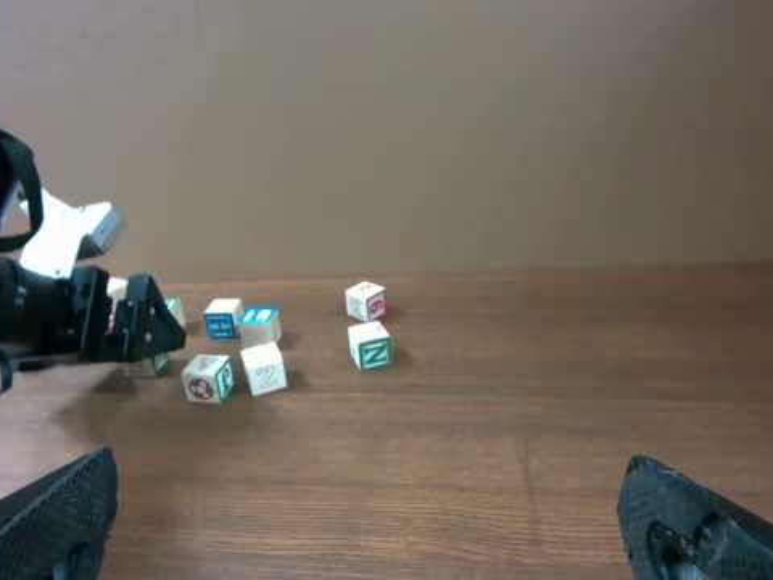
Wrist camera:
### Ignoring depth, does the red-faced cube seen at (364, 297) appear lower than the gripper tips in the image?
no

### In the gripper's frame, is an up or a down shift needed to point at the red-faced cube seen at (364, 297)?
down

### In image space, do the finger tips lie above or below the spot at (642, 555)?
above

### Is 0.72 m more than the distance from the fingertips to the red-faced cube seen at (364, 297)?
yes

